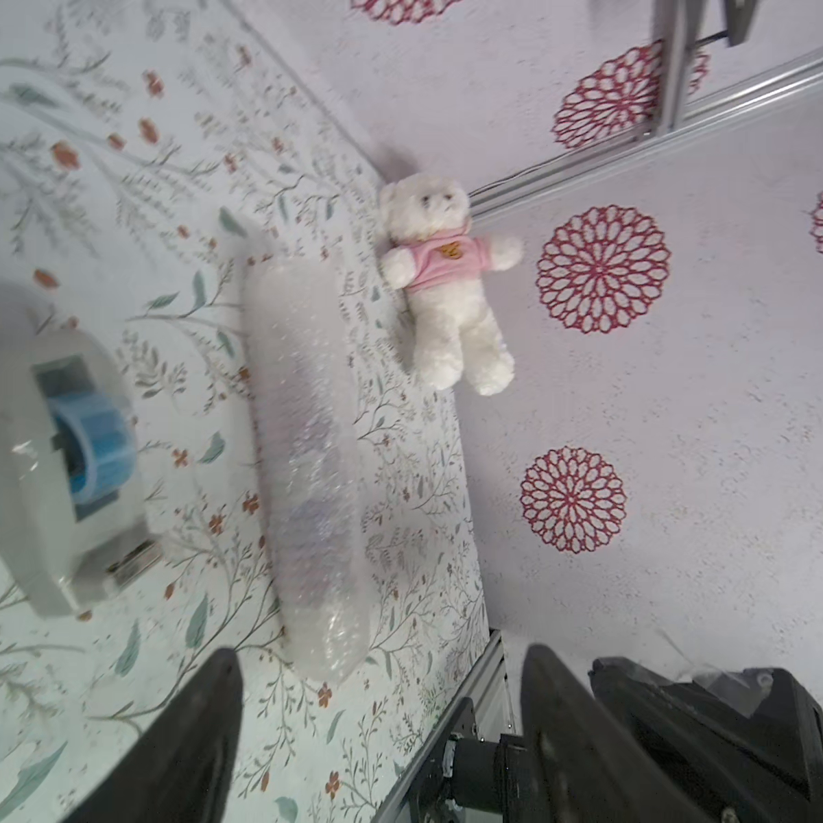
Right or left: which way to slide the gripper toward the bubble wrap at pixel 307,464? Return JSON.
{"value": "left"}
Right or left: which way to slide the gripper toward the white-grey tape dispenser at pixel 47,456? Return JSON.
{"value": "left"}
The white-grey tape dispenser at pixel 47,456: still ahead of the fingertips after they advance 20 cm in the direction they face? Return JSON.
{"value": false}
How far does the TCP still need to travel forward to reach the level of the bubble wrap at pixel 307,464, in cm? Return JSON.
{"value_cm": 20.8}
